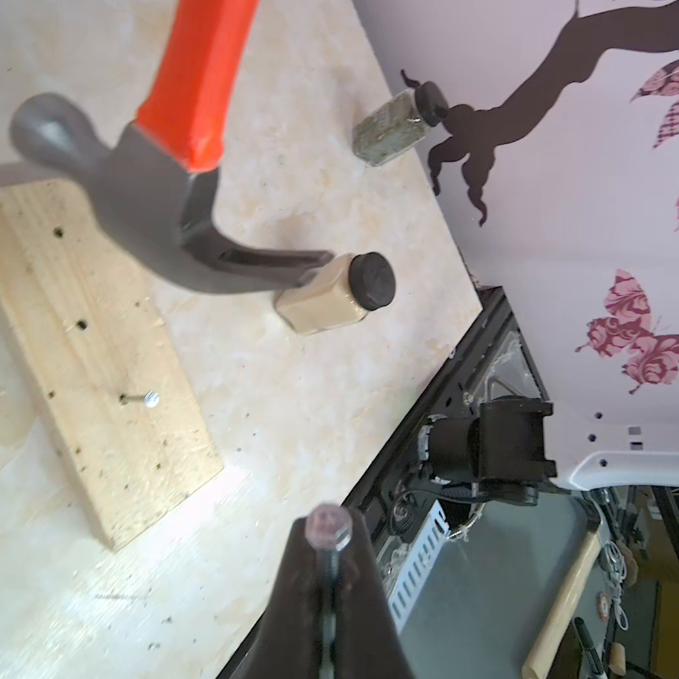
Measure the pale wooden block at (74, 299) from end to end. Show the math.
Actual size ≈ 19.9 cm
Endpoints: (22, 184), (170, 508)
Apparent size = √((170 − 22)² + (508 − 184)²) = 356 px
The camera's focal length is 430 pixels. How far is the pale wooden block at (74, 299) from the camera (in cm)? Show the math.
Depth = focal length × actual size / apparent size = 430 × 19.9 / 356 = 24.0 cm
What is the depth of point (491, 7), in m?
0.565
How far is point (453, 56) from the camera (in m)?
0.614
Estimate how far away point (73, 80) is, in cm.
31.8
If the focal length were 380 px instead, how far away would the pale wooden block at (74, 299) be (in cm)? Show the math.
Depth = focal length × actual size / apparent size = 380 × 19.9 / 356 = 21.2 cm
